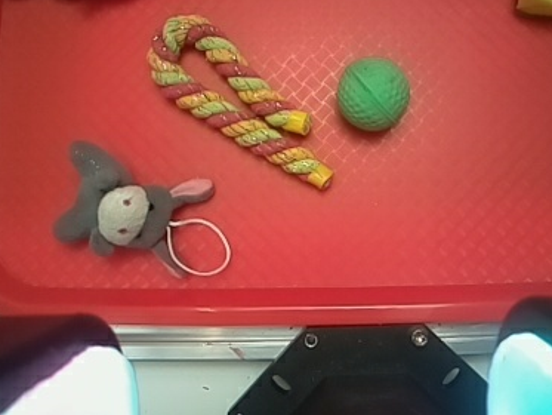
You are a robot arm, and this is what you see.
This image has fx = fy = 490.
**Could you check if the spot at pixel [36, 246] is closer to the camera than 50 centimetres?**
yes

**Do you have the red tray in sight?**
yes

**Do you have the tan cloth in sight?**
no

